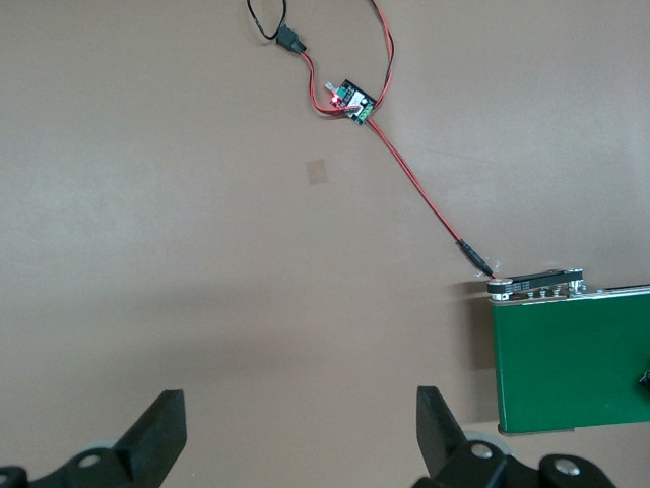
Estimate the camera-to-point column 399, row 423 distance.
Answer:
about 20.5 in
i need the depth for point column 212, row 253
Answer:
about 20.0 in
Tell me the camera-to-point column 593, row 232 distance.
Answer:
about 19.6 in
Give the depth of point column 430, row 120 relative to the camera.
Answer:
about 19.3 in
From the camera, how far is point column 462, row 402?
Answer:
about 20.4 in
